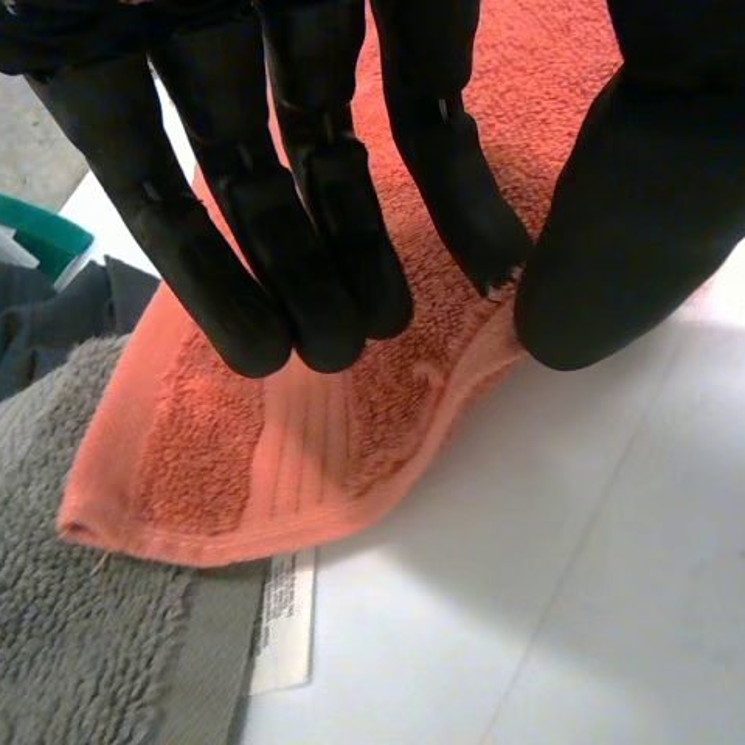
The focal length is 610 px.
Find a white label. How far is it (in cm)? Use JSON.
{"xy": [281, 621], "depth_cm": 14.2}
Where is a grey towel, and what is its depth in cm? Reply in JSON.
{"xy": [16, 589], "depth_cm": 13.2}
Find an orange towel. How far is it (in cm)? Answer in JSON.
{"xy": [264, 450], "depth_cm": 15.4}
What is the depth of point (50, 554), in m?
0.137
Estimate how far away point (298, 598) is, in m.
0.143
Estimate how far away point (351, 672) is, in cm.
12.6
